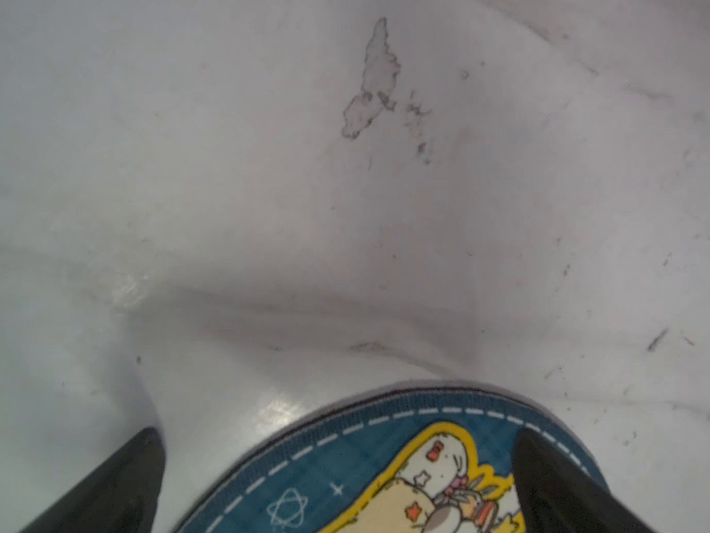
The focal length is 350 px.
Prompt: gripper-frame offset to the blue-and-orange coaster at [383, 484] (cm)? Format: JSON Count right and up and forward as positive.
Response: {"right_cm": 1.2, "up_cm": -1.9, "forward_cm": 0.2}

